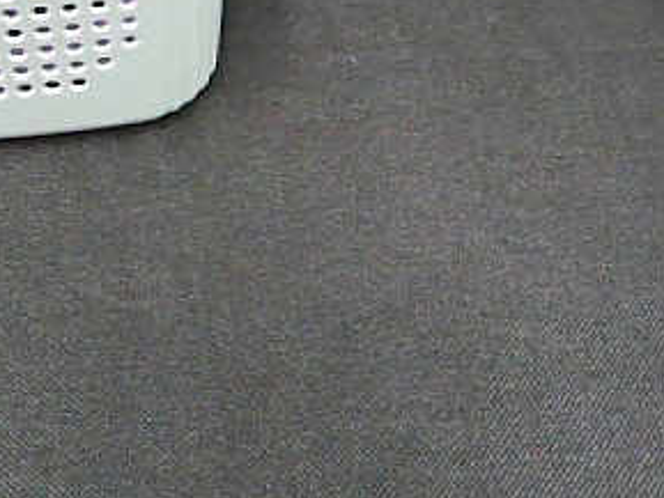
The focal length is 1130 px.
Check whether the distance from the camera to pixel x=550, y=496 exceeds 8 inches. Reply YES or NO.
YES.
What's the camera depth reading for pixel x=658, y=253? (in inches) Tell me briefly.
I'd estimate 16.6 inches.
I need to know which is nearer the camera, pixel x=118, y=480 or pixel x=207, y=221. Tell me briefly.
Pixel x=118, y=480 sits closer.
